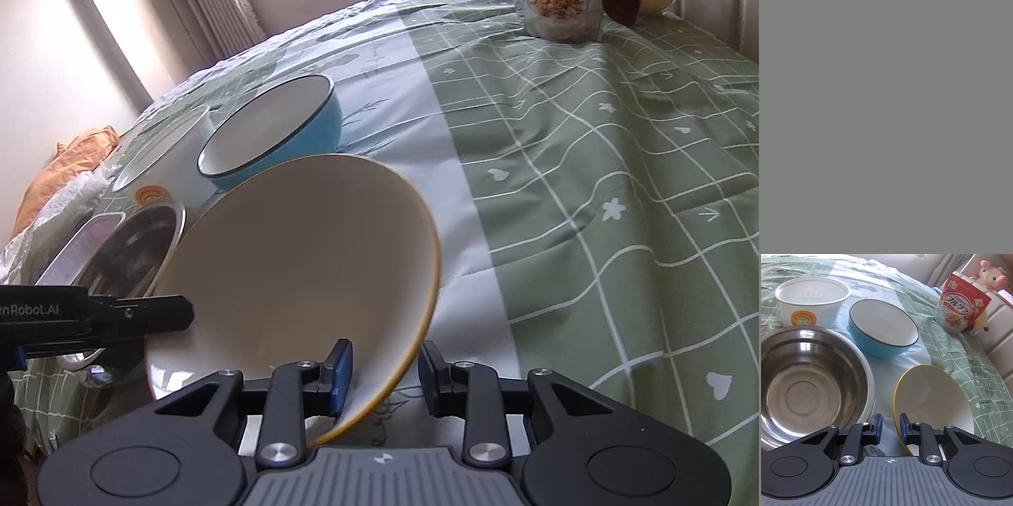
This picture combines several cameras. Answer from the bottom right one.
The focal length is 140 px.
[request] Let me check the distance from the orange round label seen at (803,318) to the round stainless steel bowl seen at (799,386).
A: 4.2 in
B: 8.6 in
[reply] A
[request] Based on this photo, what's the distance between the spot at (897,334) and the cream padded headboard seen at (1010,337)?
A: 54.7 in
B: 106.3 in
C: 14.5 in
D: 28.1 in
[reply] D
[request] Checking: how far is the spot at (937,371) from the spot at (912,332)?
A: 4.3 in
B: 6.7 in
[reply] A
[request] how far away is the spot at (787,422) from the camera in this shot
A: 9.4 in
B: 3.5 in
C: 5.7 in
[reply] C
[request] Is the round stainless steel bowl seen at (799,386) or the cream padded headboard seen at (1010,337) the nearer one?
A: the round stainless steel bowl
B: the cream padded headboard
[reply] A
[request] Camera-wise, the spot at (912,332) or the orange round label seen at (803,318), which is closer?
A: the orange round label seen at (803,318)
B: the spot at (912,332)
[reply] A
